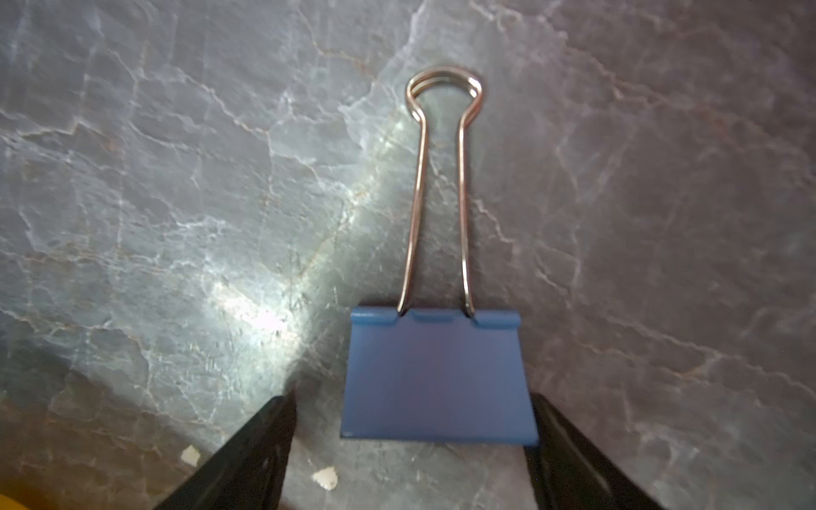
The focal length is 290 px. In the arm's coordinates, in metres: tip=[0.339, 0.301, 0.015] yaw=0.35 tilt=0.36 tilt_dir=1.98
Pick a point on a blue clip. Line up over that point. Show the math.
Blue clip: pixel (434, 378)
Going straight down, the gripper lands at: (404, 407)
Error right in the picture ≈ 0.008 m
Error up in the picture ≈ 0.020 m
Picture right, in the arm's axes = (cos(yaw), sin(yaw)) = (cos(0.35), sin(0.35)) = (0.939, 0.343)
Picture up, in the arm's axes = (-sin(yaw), cos(yaw)) = (-0.343, 0.939)
Move = error right * picture right + error up * picture up = 0.008 * (0.939, 0.343) + 0.020 * (-0.343, 0.939) = (0.001, 0.022) m
Goal = tip + move = (0.339, 0.301) + (0.001, 0.022) = (0.340, 0.323) m
Distance to move = sqrt(0.001^2 + 0.022^2) = 0.022 m
Lined up already (within 0.02 m)? 0.022 >= 0.02, so no
